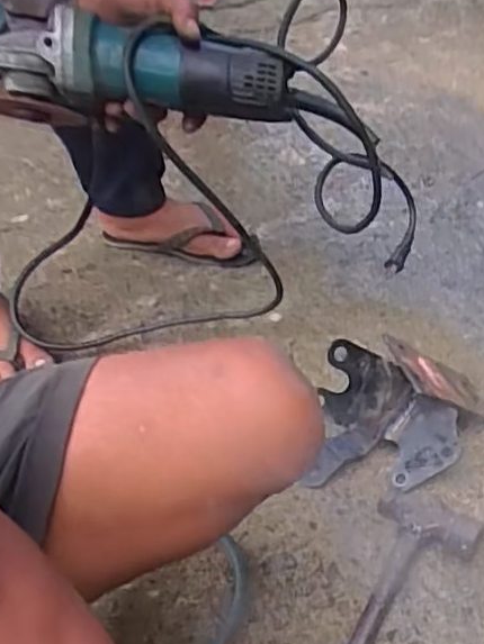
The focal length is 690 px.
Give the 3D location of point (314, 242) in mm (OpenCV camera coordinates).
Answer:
(110, -107, 1039)

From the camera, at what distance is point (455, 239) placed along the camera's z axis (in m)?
0.986

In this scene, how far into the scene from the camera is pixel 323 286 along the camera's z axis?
3.121 ft

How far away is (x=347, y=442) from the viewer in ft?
2.259

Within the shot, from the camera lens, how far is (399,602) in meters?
0.574

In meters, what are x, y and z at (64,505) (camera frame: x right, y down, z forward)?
(-0.101, 0.108, 0.409)

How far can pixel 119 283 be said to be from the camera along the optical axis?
1.015 meters

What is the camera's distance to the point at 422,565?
1.948ft

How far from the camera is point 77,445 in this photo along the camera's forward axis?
0.408 meters

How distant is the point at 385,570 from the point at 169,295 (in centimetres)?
51.2

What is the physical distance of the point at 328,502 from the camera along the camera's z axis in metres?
0.673

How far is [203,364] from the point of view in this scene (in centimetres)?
43.9

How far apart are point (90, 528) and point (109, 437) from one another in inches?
2.27

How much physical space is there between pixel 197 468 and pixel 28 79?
383 millimetres

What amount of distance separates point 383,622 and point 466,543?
0.108m

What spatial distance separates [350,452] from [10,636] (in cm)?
45.8

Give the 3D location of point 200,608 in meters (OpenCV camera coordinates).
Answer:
(-0.040, 0.266, 0.616)
